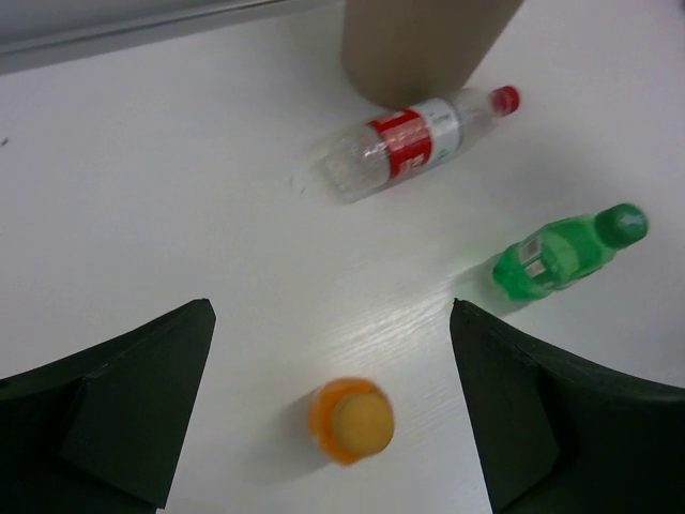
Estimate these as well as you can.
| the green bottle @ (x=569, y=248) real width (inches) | 1.9 |
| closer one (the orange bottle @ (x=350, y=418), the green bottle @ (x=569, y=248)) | orange bottle |
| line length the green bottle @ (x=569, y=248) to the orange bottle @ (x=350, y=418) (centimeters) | 21.8 |
